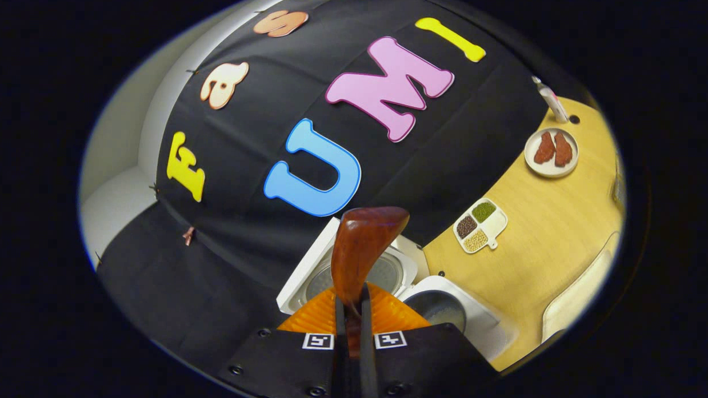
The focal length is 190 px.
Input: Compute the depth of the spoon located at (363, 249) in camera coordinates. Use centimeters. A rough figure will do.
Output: 9
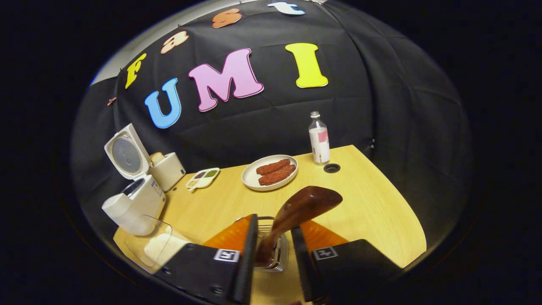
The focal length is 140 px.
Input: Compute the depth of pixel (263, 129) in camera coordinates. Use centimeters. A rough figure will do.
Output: 66
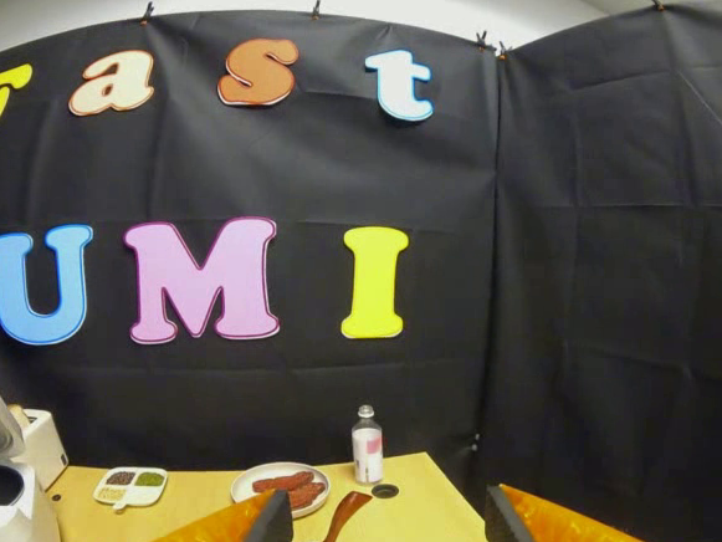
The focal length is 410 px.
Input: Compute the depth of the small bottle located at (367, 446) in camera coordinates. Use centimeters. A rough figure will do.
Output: 71
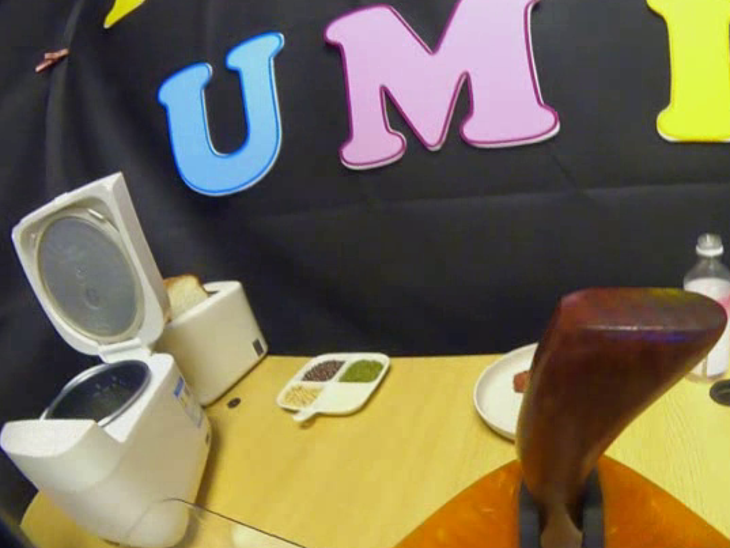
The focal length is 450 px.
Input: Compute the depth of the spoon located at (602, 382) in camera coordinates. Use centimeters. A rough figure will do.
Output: 7
